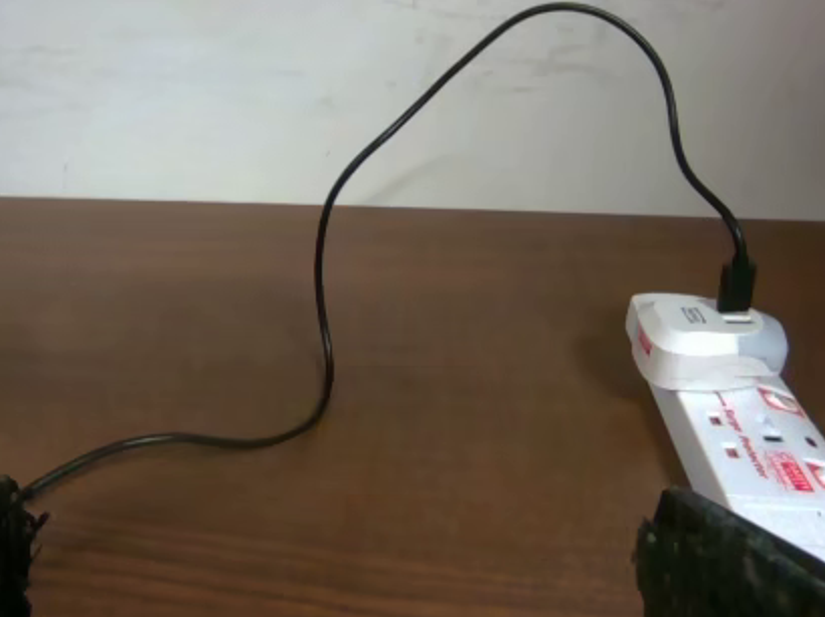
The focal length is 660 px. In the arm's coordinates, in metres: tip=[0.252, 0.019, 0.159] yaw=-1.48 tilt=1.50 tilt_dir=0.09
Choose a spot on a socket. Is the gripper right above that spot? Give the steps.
Socket: pixel (761, 449)
Spot straight below the gripper: below the picture
Gap right in the picture ≈ 0.184 m
Gap up in the picture ≈ 0.154 m
Picture right, in the arm's axes = (cos(yaw), sin(yaw)) = (cos(-1.48), sin(-1.48)) = (0.091, -0.996)
Picture up, in the arm's axes = (-sin(yaw), cos(yaw)) = (0.996, 0.091)
Move = gap right * picture right + gap up * picture up = 0.184 * (0.091, -0.996) + 0.154 * (0.996, 0.091) = (0.170, -0.169) m
Goal = tip + move = (0.252, 0.019) + (0.170, -0.169) = (0.422, -0.150) m
Distance to move = sqrt(0.170^2 + (-0.169)^2) = 0.240 m
Lined up (within 0.02 m)? 0.240 >= 0.02, so no
